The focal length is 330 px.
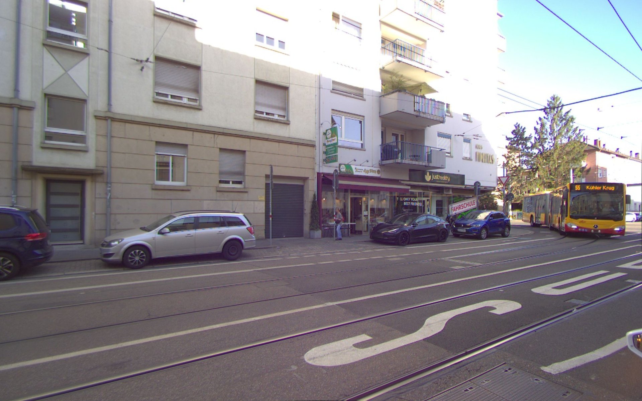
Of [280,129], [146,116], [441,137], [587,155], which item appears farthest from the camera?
[587,155]

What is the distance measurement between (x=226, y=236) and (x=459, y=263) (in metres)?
6.94

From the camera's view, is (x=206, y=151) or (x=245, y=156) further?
(x=245, y=156)

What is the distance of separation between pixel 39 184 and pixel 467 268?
43.9 feet

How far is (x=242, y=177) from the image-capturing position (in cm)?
1496

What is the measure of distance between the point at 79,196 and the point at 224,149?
5514 mm

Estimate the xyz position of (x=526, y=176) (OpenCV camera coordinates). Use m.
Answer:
(37.27, -4.65, 60.41)

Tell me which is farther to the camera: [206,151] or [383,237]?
[383,237]

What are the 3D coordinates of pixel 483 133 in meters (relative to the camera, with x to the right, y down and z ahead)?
(12.59, -5.25, 25.91)

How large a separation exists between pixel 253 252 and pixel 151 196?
15.6 feet

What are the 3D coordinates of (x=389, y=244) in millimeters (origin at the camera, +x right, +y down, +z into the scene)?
(2940, 1777, 14691)

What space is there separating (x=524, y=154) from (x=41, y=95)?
6487cm

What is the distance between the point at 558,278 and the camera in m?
6.94

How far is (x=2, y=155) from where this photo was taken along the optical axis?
10.4 metres

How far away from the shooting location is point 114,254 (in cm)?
881

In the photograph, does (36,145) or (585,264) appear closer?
(585,264)

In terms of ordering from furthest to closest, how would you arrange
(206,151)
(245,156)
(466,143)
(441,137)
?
(466,143) → (441,137) → (245,156) → (206,151)

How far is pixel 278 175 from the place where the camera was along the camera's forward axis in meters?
16.2

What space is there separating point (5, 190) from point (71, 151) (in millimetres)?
2126

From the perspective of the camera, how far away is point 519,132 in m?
58.5

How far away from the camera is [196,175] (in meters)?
13.6

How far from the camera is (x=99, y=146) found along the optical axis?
463 inches

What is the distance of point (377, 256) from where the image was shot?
1021 cm
